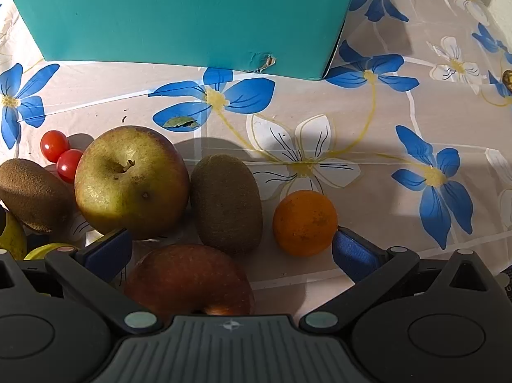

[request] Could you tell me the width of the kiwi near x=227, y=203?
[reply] ~4.3 cm
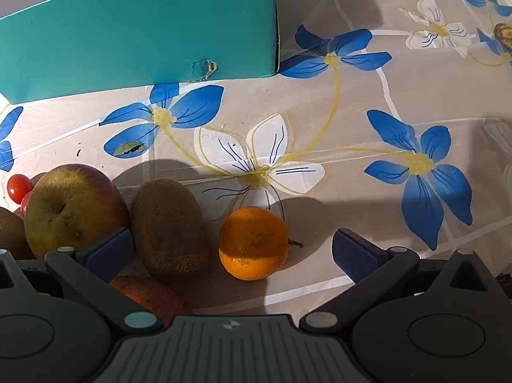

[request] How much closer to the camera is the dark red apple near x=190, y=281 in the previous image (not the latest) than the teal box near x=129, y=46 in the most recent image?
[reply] 6.8 cm
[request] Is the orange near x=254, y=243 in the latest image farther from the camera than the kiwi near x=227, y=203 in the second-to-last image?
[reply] no
